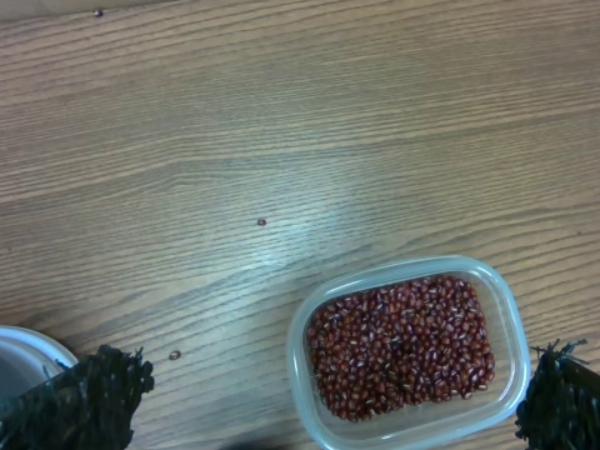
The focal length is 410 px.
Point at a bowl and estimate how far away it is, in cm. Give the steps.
Pixel: (419, 426)
Opposite edges: (291, 384), (521, 327)
Apparent size = √((521 − 291)² + (384 − 327)²) = 237 px
Actual size ≈ 15.8 cm
Depth = focal length × actual size ÷ apparent size = 410 × 15.8 ÷ 237 = 27.3 cm
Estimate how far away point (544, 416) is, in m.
0.091
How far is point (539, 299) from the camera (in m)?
0.353
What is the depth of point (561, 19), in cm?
39.5
